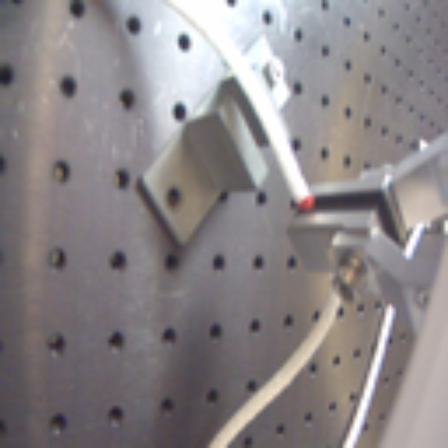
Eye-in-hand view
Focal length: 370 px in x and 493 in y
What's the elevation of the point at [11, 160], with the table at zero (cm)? Approximately 0 cm.
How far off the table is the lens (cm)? Approximately 14 cm.
